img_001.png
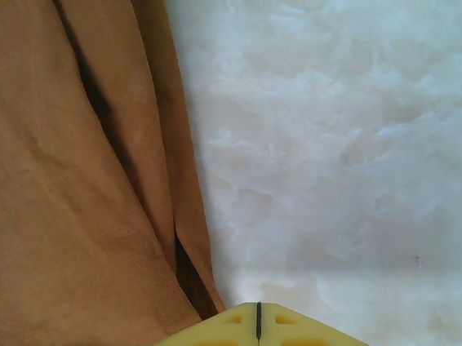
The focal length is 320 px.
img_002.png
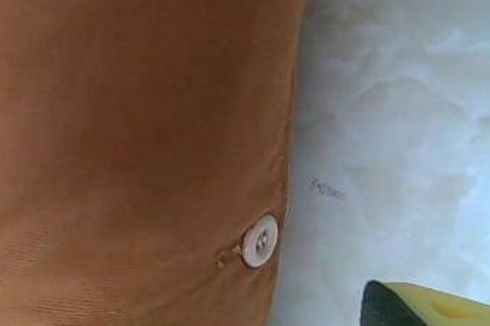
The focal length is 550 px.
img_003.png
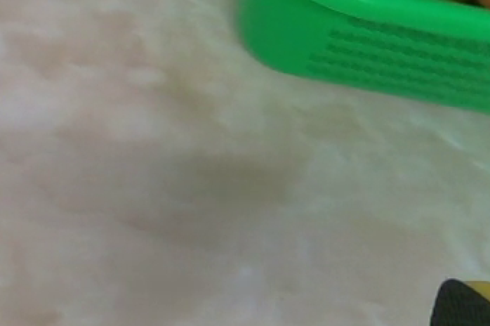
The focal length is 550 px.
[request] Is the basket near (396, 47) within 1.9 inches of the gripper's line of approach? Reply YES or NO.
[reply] NO
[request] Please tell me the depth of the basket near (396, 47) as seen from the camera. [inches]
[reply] 10.3
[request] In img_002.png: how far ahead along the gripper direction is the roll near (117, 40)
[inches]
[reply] 1.8
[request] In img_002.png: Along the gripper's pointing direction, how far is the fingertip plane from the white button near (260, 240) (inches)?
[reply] 2.0
